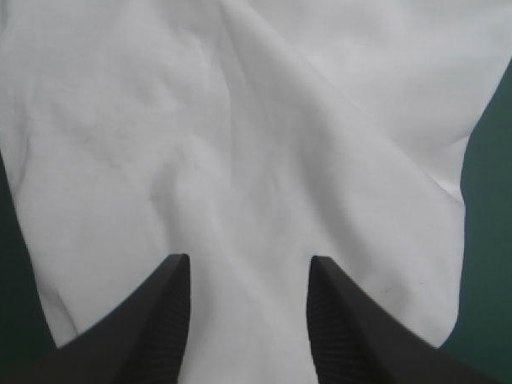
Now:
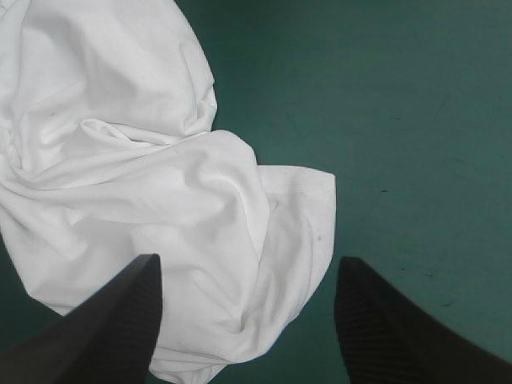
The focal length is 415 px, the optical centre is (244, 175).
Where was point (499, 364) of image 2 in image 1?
on the gripper
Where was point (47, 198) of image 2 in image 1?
out of view
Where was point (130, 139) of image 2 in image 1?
out of view
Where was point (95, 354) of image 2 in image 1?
on the gripper
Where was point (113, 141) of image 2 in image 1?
out of view
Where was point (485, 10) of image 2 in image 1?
out of view
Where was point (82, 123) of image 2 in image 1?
out of view
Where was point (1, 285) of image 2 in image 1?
out of view
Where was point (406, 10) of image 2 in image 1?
out of view
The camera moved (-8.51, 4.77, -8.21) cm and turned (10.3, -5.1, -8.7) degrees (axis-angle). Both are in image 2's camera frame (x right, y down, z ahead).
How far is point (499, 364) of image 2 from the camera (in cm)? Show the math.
Match in image 1: it moves with the camera, so can't triangulate
Depth ≈ 7.0 cm
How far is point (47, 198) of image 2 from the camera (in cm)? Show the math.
Match in image 1: out of view, so can't triangulate
Depth ≈ 32.5 cm
